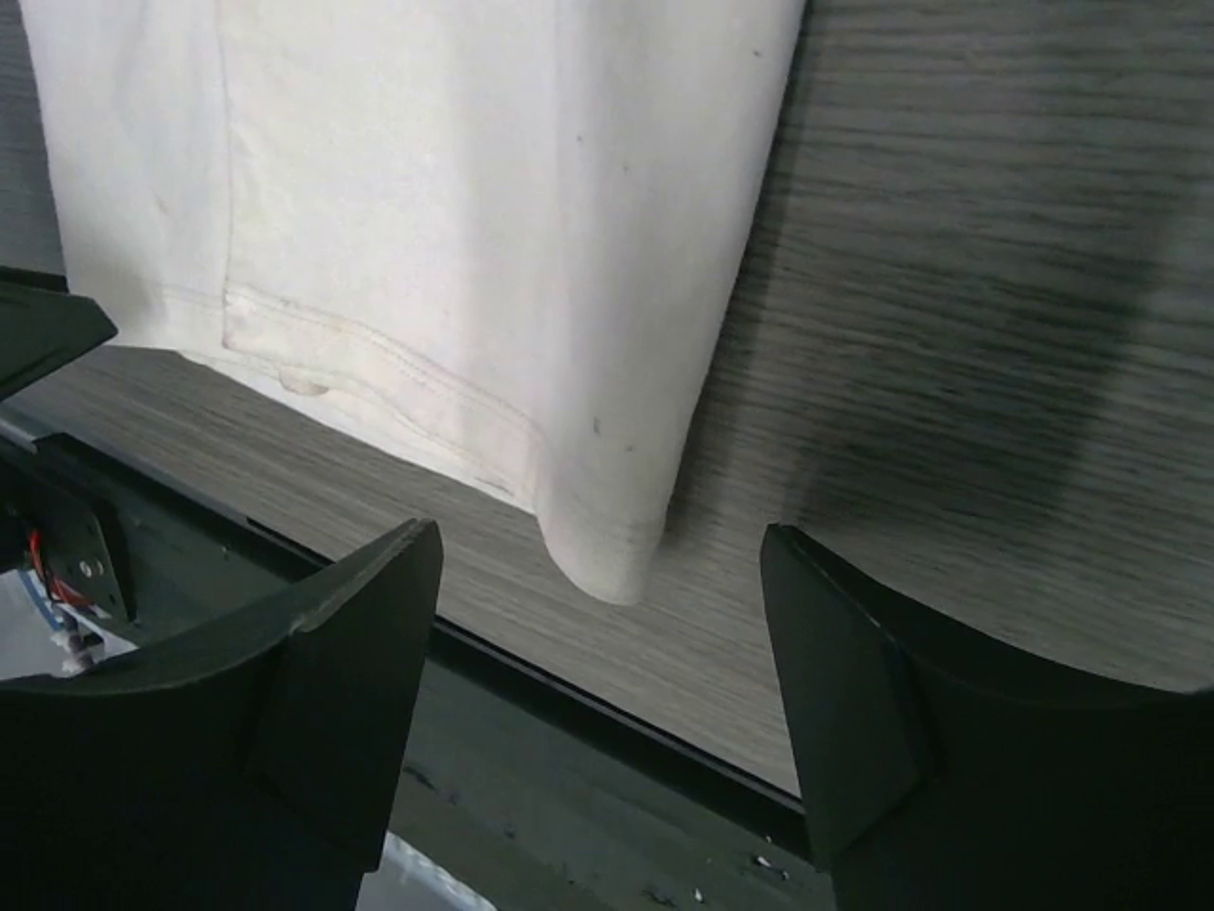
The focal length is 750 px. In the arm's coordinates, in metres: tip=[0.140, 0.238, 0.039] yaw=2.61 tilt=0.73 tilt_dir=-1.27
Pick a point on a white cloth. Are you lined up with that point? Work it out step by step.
White cloth: pixel (444, 223)
Going straight down, the gripper lands at: (621, 525)
Gap right in the image ≈ -0.058 m
Gap up in the image ≈ 0.057 m
Image right, in the arm's axes = (cos(yaw), sin(yaw)) = (cos(2.61), sin(2.61)) = (-0.862, 0.507)
Image up, in the arm's axes = (-sin(yaw), cos(yaw)) = (-0.507, -0.862)
Move = gap right × image right + gap up × image up = -0.058 × (-0.862, 0.507) + 0.057 × (-0.507, -0.862) = (0.021, -0.079) m
New position = tip + move = (0.140, 0.238) + (0.021, -0.079) = (0.161, 0.159) m
Distance to move = √(0.021² + (-0.079)²) = 0.082 m
Lined up (within 0.02 m)? 0.082 ≥ 0.02, so no
